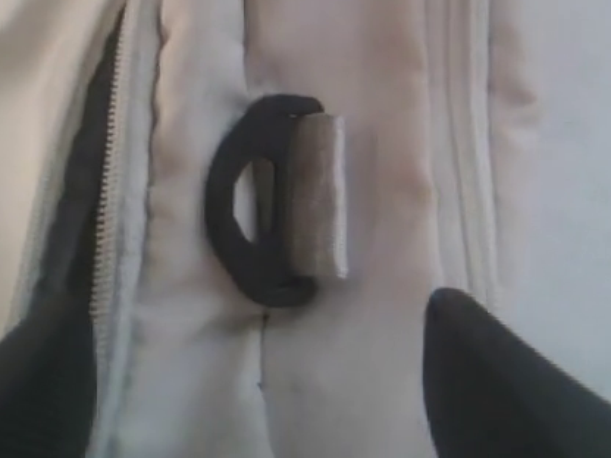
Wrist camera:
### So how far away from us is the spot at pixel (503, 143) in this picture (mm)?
approx. 349 millimeters

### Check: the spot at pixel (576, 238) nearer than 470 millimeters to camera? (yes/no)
yes

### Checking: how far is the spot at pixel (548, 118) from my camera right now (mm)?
approx. 353 millimeters

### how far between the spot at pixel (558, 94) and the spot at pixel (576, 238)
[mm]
approx. 71 millimeters

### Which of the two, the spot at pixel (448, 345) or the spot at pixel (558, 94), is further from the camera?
the spot at pixel (558, 94)

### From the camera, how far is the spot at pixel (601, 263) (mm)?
approx. 334 millimeters

